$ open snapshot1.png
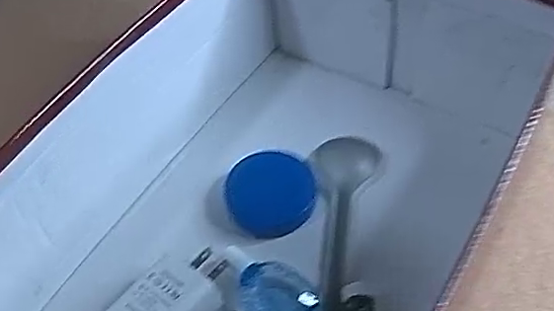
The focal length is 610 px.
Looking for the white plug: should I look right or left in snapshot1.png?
left

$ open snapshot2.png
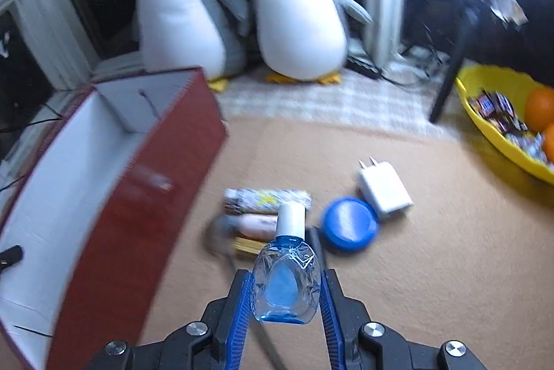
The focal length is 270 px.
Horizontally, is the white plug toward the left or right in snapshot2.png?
right

